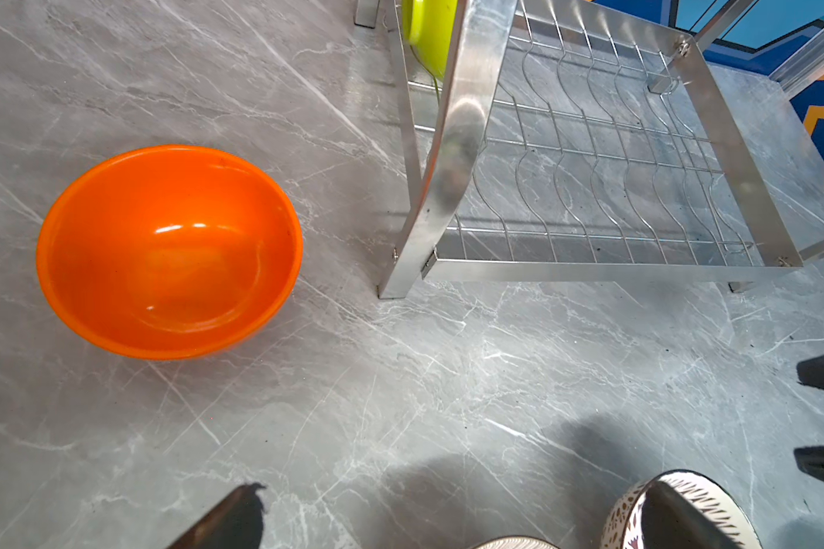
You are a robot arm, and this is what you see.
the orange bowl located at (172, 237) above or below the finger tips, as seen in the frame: above
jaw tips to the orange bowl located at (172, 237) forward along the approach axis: 14.8 cm
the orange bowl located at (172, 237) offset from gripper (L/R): left 16.1 cm
